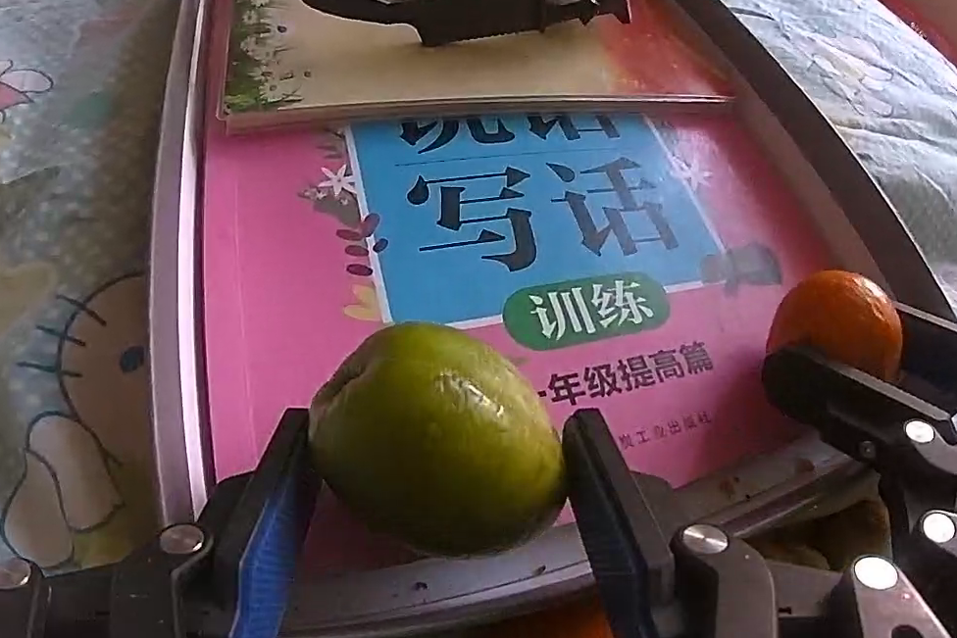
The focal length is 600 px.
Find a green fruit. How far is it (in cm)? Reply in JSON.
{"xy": [432, 437], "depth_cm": 9.3}
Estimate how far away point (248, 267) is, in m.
0.162
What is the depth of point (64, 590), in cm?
6.6
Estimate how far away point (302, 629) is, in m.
0.093
